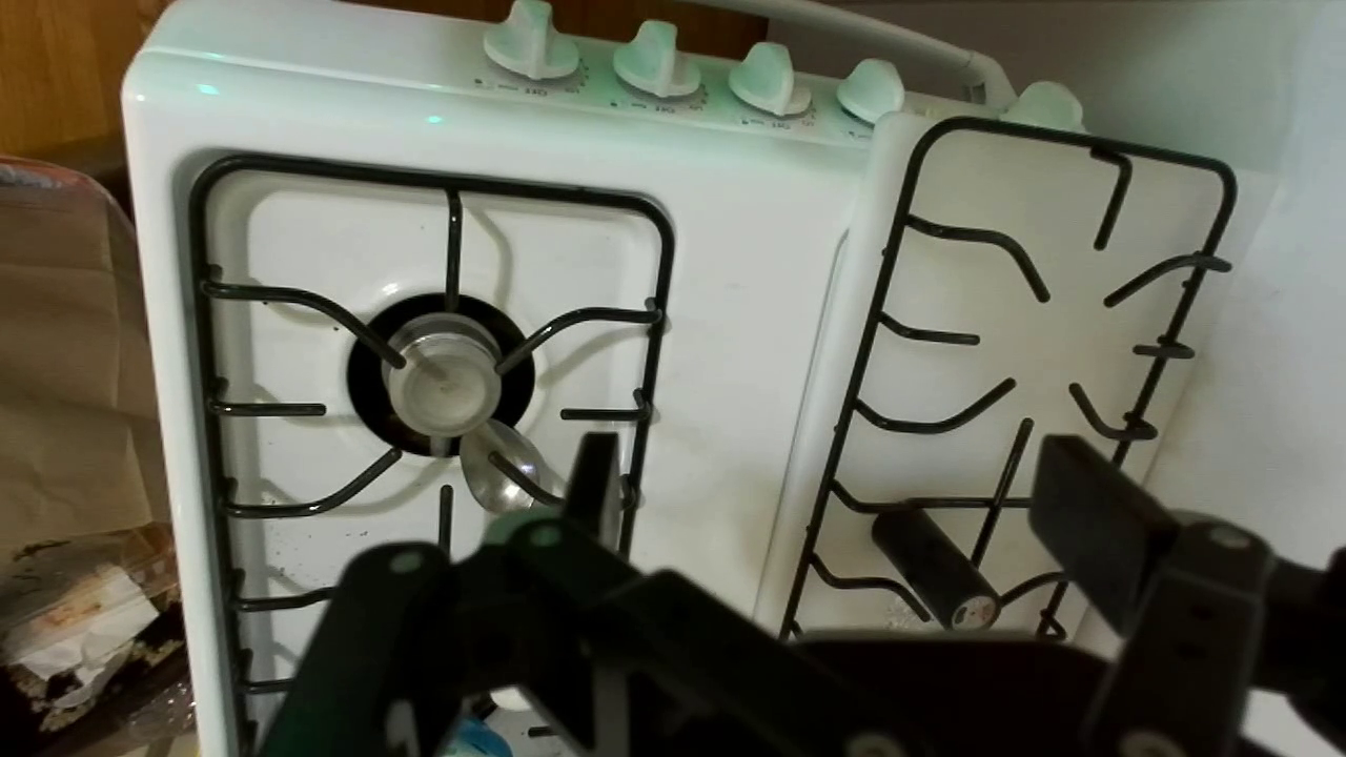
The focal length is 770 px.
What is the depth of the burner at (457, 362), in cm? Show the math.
Actual span ≈ 10.0 cm
Edges: (358, 413), (520, 330)
Span in the image = √((520 - 358)² + (413 - 330)²) = 182 px
Distance = focal length · actual span / span in the image = 770 · 10.0 / 182 = 42.3 cm
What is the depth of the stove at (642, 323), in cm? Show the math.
Actual span ≈ 59.0 cm
Edges: (157, 383), (1213, 254)
Span in the image = √((1213 - 157)² + (383 - 254)²) = 1064 px
Distance = focal length · actual span / span in the image = 770 · 59.0 / 1064 = 42.7 cm
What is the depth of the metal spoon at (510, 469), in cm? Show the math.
Actual span ≈ 4.4 cm
Edges: (473, 494), (538, 452)
Span in the image = √((538 - 473)² + (494 - 452)²) = 77 px
Distance = focal length · actual span / span in the image = 770 · 4.4 / 77 = 44.0 cm
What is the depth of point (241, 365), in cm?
39.8
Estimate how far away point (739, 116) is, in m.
0.434
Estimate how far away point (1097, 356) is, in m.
0.487
